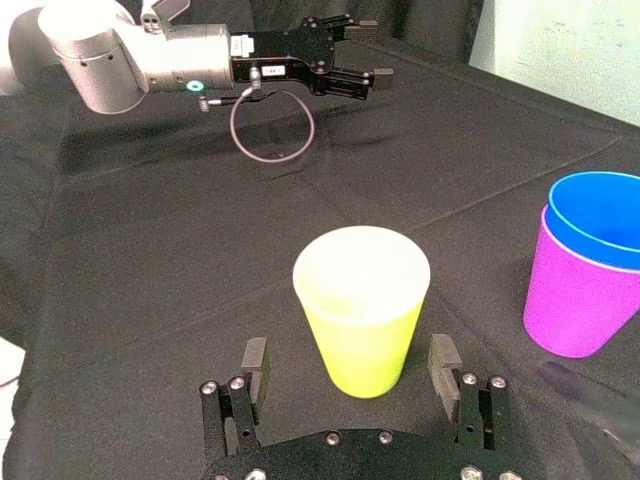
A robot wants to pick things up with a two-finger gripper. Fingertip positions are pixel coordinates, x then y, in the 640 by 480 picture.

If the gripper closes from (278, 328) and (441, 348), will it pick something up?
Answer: Yes

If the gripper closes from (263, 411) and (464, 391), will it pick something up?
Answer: No

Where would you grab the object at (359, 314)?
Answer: [[279, 310], [445, 307]]

